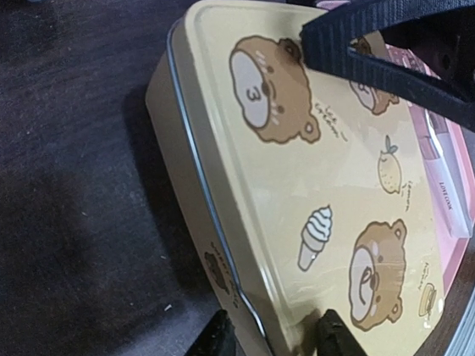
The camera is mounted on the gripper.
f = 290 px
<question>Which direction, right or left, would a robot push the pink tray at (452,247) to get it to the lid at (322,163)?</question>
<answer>Left.</answer>
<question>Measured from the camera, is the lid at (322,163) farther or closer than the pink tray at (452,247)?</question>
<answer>Closer.</answer>
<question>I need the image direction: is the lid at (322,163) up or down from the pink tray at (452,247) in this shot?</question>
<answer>Up.</answer>
